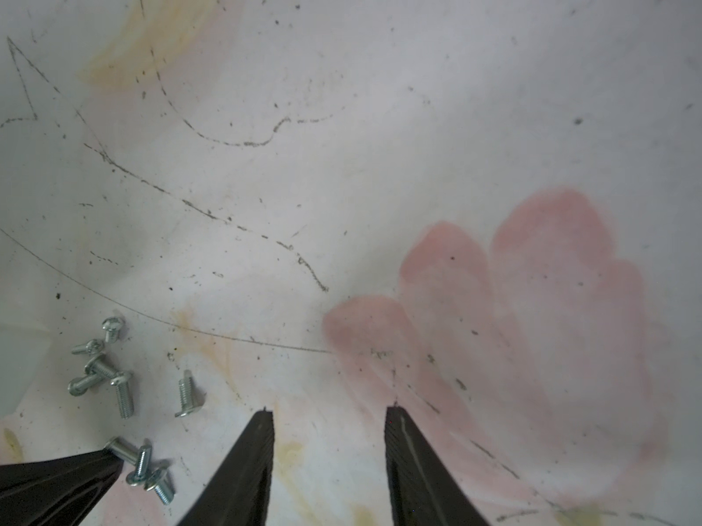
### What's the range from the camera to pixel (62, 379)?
17.3 cm

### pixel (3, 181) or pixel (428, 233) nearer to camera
pixel (428, 233)

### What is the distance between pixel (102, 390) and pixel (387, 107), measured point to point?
21.2 cm

